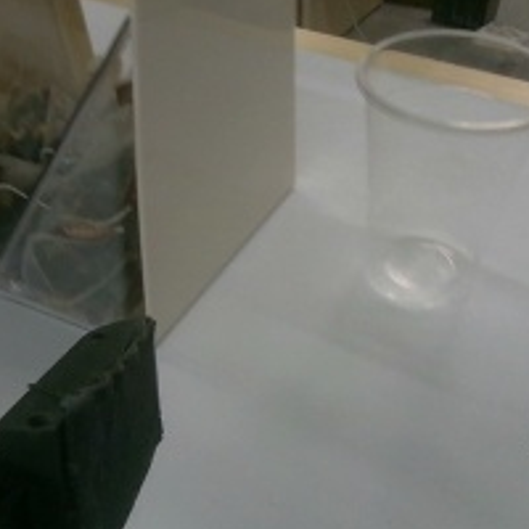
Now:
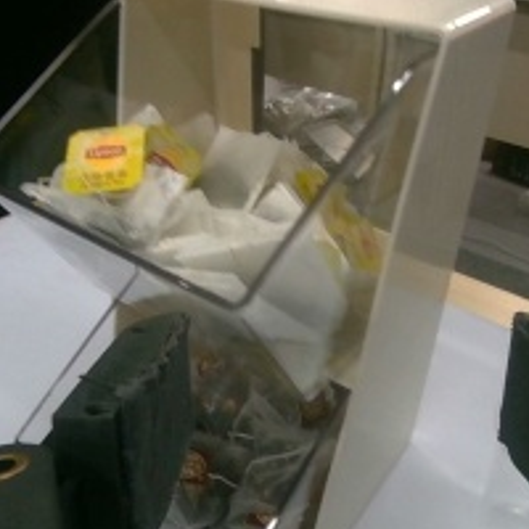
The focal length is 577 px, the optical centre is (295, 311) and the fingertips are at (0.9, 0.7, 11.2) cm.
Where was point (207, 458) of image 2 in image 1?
out of view
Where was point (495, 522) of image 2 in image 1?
[390, 254]
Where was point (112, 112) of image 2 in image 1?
out of view
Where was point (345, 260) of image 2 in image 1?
out of view
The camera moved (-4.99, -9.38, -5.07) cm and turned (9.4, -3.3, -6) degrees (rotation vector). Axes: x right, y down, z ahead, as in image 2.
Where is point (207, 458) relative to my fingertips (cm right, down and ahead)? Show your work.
In image 1: out of view, so can't triangulate
Estimated depth ≈ 26.7 cm
Right of the camera = (x - centre x) · depth / focal length = (207 - 295) · 26.7 / 577 = -4.1 cm
Down from the camera = (y - centre y) · depth / focal length = (458 - 311) · 26.7 / 577 = 6.8 cm
From the fingertips = (right, down, depth) - fingertips = (-4.1, 6.8, 26.7) - (0.9, 0.7, 11.2) = (-5.0, 6.1, 15.5) cm
Would closing now pinch that exact spot? no
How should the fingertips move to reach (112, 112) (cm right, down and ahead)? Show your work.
In image 1: out of view, so can't triangulate
Estimated depth ≈ 23.9 cm
Right of the camera = (x - centre x) · depth / focal length = (112 - 295) · 23.9 / 577 = -7.6 cm
Down from the camera = (y - centre y) · depth / focal length = (112 - 311) · 23.9 / 577 = -8.2 cm
From the fingertips = (right, down, depth) - fingertips = (-7.6, -8.2, 23.9) - (0.9, 0.7, 11.2) = (-8.5, -8.9, 12.7) cm
Would closing now pinch that exact spot? no
